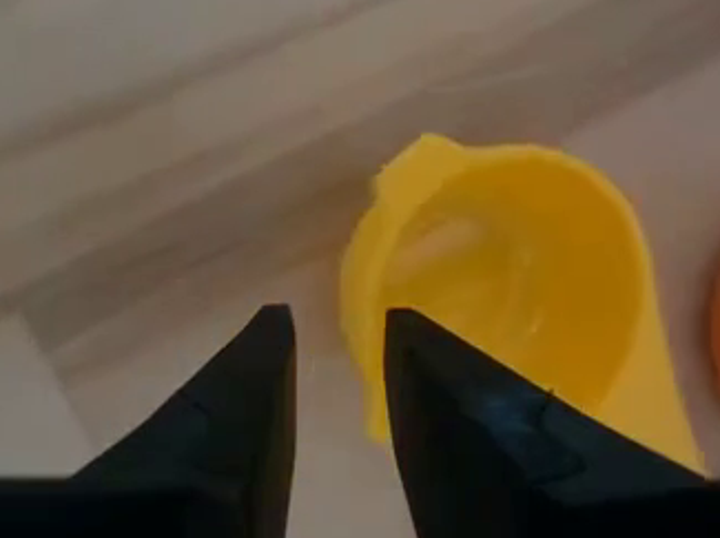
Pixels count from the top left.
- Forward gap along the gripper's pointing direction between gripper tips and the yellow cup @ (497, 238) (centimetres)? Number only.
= 6.3
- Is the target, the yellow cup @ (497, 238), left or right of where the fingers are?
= right
